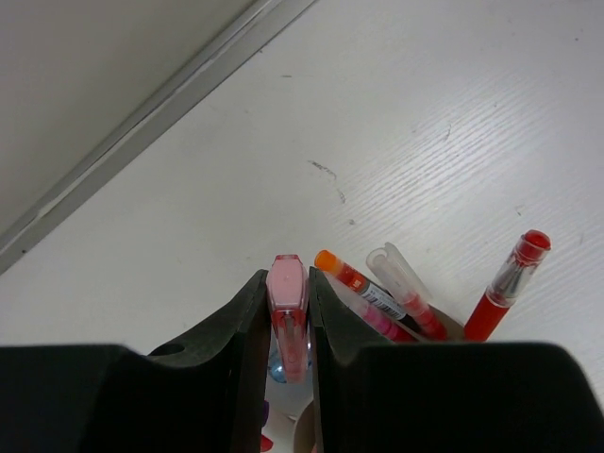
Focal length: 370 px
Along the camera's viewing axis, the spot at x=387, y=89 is 0.288 m out.
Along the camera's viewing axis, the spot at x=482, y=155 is 0.266 m out.
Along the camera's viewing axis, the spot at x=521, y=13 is 0.263 m out.
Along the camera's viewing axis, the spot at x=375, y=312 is 0.180 m out.
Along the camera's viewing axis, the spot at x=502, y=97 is 0.264 m out.
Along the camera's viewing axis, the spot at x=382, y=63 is 0.290 m out.
